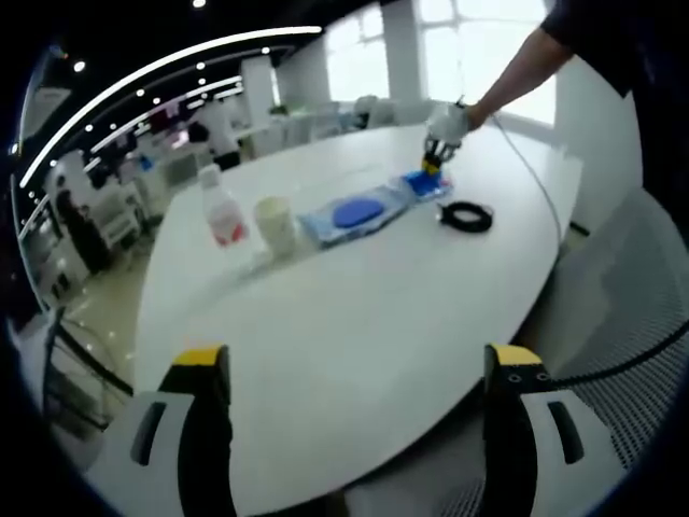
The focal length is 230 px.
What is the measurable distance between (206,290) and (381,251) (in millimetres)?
299

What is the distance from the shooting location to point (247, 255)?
1.257 feet

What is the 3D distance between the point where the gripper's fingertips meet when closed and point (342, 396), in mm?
110

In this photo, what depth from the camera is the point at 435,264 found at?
322mm

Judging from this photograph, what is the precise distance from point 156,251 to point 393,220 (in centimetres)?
60.2

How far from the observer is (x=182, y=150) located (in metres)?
1.583

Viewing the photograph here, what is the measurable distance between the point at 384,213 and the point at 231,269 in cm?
29.9

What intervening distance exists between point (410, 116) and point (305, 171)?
4.106ft

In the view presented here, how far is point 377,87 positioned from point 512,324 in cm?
392.7

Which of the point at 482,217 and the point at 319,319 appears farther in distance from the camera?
the point at 482,217

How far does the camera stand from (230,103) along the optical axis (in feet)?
14.056

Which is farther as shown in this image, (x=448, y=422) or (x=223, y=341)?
(x=223, y=341)

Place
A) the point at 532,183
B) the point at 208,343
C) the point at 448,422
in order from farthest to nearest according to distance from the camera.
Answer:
the point at 532,183 > the point at 208,343 > the point at 448,422

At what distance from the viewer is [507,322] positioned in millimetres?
226

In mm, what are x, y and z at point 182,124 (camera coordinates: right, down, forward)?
(-2194, -1656, 1953)

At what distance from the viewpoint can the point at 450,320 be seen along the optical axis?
0.245 meters

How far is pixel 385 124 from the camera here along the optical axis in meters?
2.092

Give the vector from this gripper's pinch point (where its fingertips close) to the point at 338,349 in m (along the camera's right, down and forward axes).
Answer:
(-0.014, 0.054, 0.110)

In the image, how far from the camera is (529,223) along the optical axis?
0.378 metres

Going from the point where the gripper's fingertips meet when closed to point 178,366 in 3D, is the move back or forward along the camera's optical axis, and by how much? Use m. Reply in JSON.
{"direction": "back", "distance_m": 0.051}

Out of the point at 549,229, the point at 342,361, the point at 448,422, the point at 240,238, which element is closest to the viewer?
the point at 448,422

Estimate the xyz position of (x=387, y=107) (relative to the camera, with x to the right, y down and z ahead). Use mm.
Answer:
(346, -1523, 2012)

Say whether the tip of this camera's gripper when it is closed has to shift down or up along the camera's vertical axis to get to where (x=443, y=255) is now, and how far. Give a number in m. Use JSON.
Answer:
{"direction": "up", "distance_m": 0.047}

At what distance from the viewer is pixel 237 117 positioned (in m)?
4.466

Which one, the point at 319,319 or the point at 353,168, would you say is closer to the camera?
the point at 319,319

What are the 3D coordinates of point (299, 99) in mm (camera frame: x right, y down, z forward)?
(-1351, -3859, 4679)

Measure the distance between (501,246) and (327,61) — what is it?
498.8 cm
